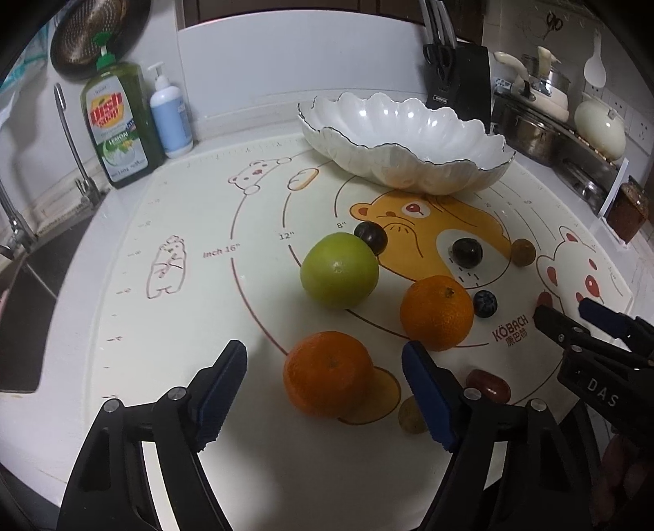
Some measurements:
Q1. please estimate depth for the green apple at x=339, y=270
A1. 13.8 centimeters.

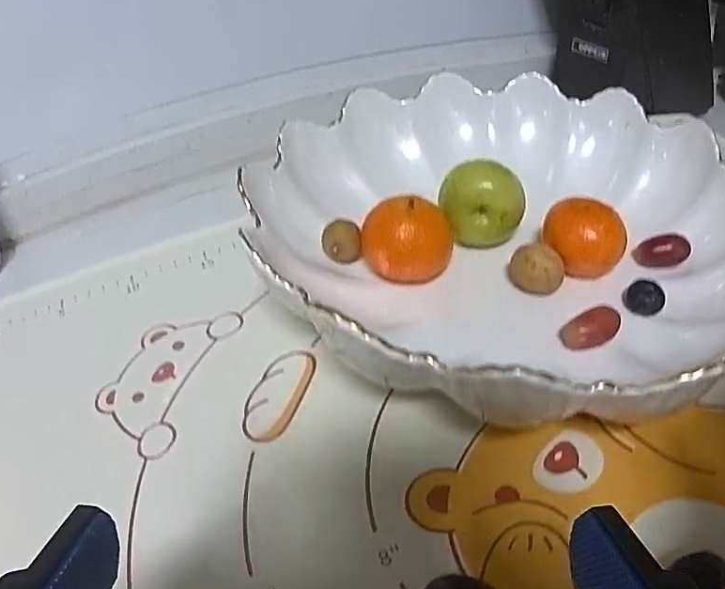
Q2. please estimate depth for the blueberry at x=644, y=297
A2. 26.6 centimeters.

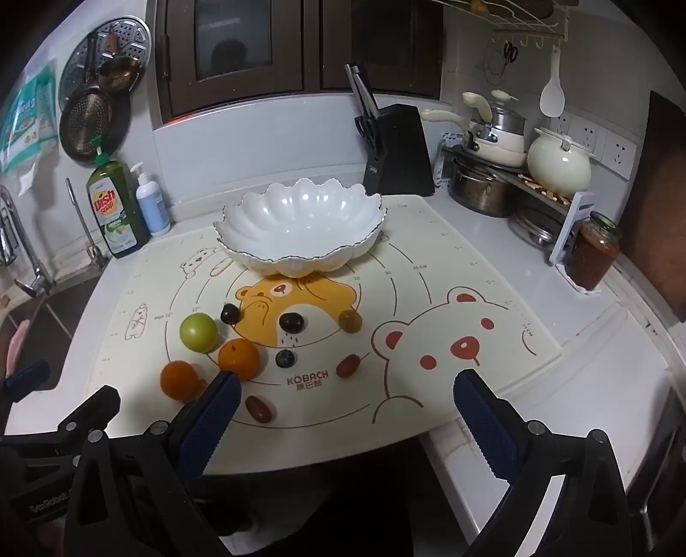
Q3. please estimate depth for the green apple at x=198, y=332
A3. 26.5 centimeters.

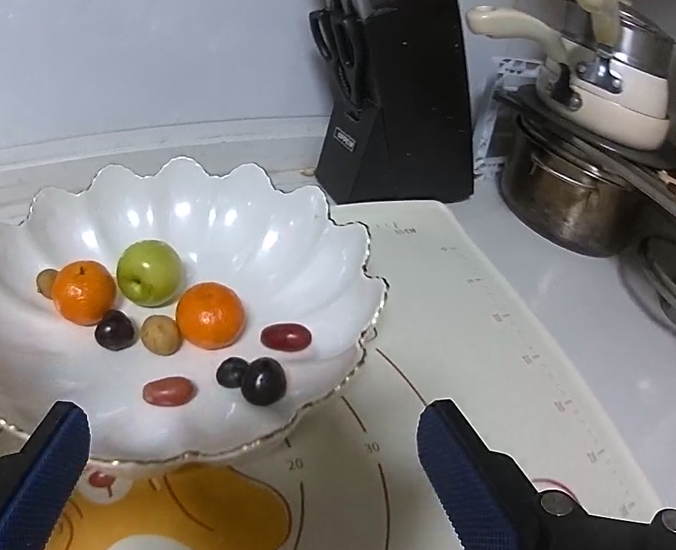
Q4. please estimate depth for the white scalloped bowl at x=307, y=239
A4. 36.2 centimeters.

